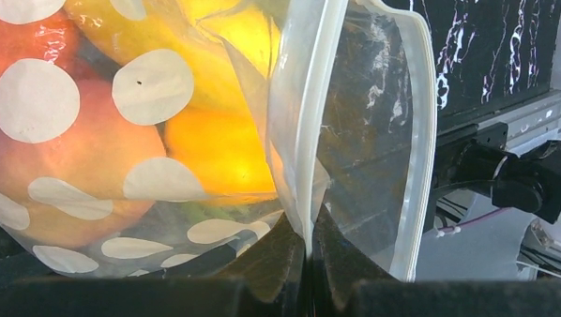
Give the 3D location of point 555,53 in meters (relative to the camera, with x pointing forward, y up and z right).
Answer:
(0.624, 0.172, 0.452)

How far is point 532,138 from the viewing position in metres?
0.626

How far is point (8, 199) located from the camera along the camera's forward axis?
190mm

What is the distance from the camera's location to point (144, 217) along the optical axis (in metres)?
0.213

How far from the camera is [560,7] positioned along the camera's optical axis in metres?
0.558

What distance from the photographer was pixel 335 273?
7.9cm

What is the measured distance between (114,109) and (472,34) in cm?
42.6

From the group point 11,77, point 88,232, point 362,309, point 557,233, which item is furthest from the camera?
point 557,233

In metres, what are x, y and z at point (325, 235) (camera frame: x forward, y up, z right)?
(0.104, -0.020, 0.012)

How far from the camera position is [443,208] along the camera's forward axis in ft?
1.756

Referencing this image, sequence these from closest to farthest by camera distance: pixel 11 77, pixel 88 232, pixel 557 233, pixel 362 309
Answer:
pixel 362 309, pixel 11 77, pixel 88 232, pixel 557 233

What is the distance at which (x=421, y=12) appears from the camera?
15.99 inches

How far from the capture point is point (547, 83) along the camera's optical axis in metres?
0.606

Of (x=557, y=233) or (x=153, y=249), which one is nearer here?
(x=153, y=249)

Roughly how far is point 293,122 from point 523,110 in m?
0.599

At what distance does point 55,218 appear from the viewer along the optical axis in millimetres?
200

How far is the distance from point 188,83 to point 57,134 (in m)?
0.060

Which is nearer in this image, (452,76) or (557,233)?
(452,76)

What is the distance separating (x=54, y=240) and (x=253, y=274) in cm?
16.5

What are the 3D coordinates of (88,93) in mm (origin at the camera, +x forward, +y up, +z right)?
(186, 29, -84)

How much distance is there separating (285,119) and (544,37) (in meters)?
0.611

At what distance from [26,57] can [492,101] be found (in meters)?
0.530

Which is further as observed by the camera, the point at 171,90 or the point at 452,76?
the point at 452,76
